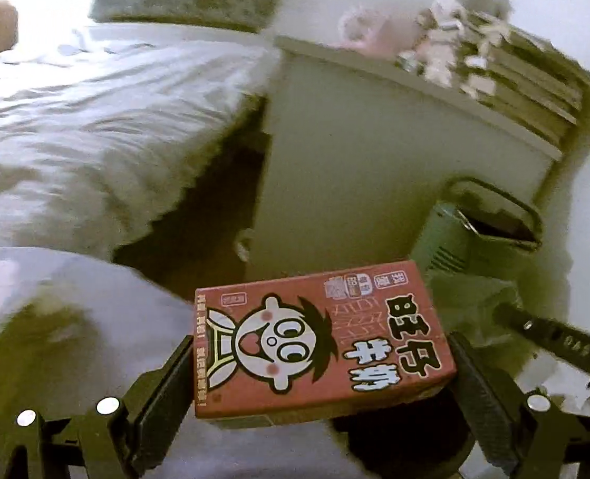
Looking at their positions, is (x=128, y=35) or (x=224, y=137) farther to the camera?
(x=128, y=35)

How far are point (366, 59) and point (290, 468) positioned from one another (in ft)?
1.724

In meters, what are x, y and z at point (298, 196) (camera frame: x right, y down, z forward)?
(0.006, -0.081, 0.616)

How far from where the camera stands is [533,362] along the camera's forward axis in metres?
0.467

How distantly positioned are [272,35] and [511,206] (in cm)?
144.2

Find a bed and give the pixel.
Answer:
(42, 127)

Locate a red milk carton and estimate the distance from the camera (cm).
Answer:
[326,332], 10.0 cm

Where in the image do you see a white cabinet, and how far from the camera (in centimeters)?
[358,153], 55.1 centimeters

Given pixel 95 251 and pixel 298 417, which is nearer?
pixel 298 417

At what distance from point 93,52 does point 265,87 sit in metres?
1.251

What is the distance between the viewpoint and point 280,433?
0.533 feet

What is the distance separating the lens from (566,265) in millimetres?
448

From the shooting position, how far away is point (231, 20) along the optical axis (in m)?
1.384

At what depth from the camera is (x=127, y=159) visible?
58.6cm

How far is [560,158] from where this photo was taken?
0.475m

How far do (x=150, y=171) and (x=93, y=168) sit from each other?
6.09 inches

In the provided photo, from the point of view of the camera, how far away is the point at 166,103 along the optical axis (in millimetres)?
900

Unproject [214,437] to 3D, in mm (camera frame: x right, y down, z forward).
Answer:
(-47, 107, 150)

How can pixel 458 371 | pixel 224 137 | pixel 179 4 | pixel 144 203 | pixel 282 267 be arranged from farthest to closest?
1. pixel 179 4
2. pixel 224 137
3. pixel 282 267
4. pixel 144 203
5. pixel 458 371

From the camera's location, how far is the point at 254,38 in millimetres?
1419
